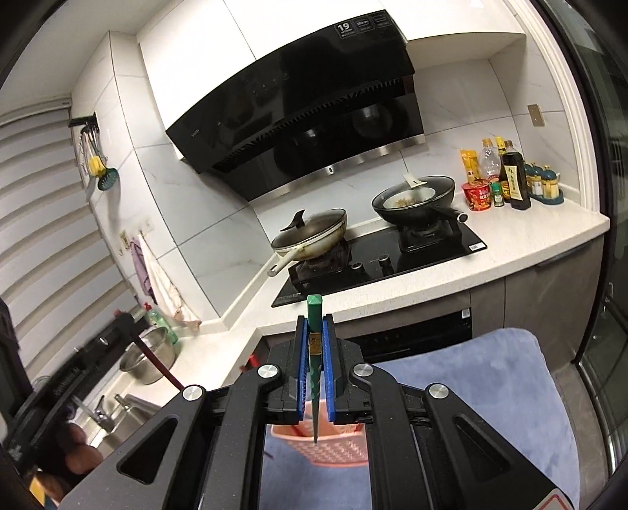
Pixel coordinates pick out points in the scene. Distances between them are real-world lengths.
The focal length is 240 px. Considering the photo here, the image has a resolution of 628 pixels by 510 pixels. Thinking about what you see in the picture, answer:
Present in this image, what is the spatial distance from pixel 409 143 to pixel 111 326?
108.7 cm

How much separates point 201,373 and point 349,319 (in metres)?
0.489

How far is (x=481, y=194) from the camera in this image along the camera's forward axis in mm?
789

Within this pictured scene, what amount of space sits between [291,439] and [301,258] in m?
0.661

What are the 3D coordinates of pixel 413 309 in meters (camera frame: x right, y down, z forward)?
(0.274, 0.128, 0.638)

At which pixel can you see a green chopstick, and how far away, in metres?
[315,361], 0.119 metres

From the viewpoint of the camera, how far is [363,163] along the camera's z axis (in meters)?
1.029

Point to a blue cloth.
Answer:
(471, 388)

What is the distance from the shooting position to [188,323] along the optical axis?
0.827 metres

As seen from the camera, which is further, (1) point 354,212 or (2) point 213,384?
(1) point 354,212

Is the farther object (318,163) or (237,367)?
(318,163)

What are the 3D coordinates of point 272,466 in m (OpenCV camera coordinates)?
(-0.085, 0.405, 0.355)

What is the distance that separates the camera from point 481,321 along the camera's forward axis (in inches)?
23.99

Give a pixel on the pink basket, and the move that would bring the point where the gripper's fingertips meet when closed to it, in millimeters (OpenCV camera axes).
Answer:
[338, 447], offset (31, 225, 143)

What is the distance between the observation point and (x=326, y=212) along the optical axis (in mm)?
962

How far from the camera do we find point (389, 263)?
2.469 ft

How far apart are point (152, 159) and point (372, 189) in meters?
0.941

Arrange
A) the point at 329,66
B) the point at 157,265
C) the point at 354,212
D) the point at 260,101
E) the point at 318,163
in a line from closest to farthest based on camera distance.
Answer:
1. the point at 329,66
2. the point at 260,101
3. the point at 157,265
4. the point at 318,163
5. the point at 354,212

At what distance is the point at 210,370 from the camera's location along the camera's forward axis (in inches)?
25.37

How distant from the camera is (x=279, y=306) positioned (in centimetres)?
84.9
